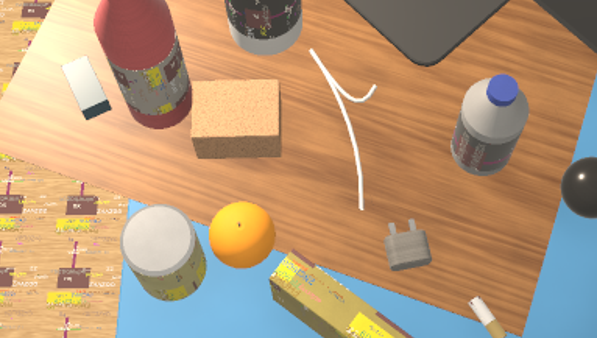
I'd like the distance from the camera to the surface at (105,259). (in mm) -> 2049 mm
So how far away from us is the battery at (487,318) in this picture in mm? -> 1049 mm
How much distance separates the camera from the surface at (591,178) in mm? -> 1046 mm
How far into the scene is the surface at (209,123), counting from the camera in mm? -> 1082 mm
